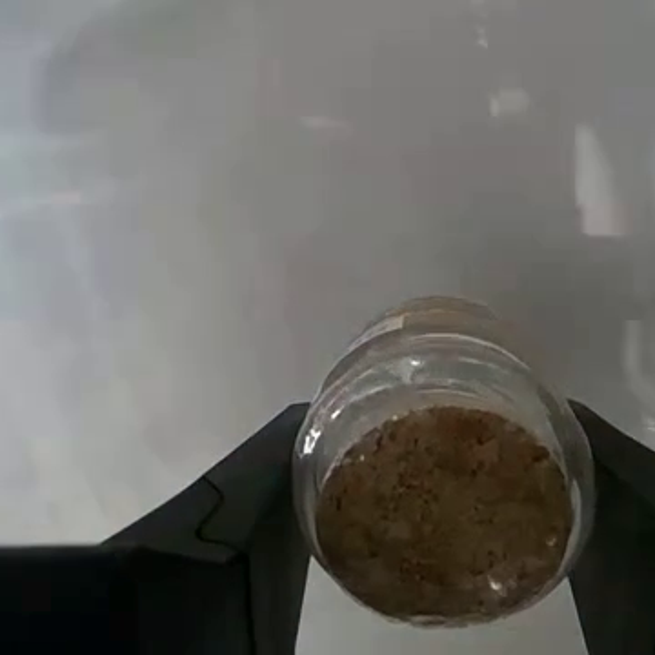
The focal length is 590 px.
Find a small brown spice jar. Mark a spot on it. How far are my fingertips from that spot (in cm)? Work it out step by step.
Where the fingertips would meet: at (430, 435), depth ≈ 11.0 cm
Small brown spice jar: at (446, 464), depth ≈ 7.3 cm
Ahead = object depth - fingertip depth = 7.3 - 11.0 = -3.7 cm
Right of the fingertips ≈ -0.1 cm
Down from the fingertips ≈ -0.3 cm
Distance = √(ahead² + right² + down²) = √((-3.7)² + (-0.1)² + (-0.3)²) = 3.7 cm
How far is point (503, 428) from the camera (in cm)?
7.1
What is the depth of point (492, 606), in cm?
7.6
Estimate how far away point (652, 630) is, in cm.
6.7
